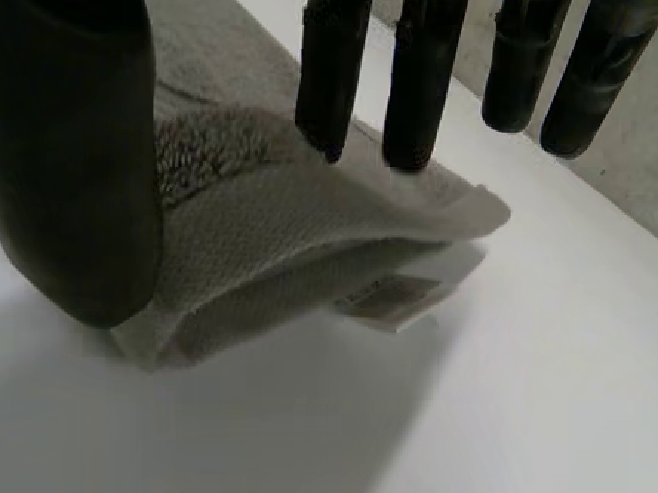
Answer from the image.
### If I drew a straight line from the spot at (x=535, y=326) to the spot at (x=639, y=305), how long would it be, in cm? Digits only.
14.8

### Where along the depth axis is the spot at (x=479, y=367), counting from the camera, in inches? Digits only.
10.1

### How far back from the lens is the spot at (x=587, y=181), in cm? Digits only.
62.0

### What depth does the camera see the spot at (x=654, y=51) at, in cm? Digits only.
56.4

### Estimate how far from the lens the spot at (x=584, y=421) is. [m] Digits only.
0.262

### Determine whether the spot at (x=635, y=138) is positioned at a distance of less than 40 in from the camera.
yes

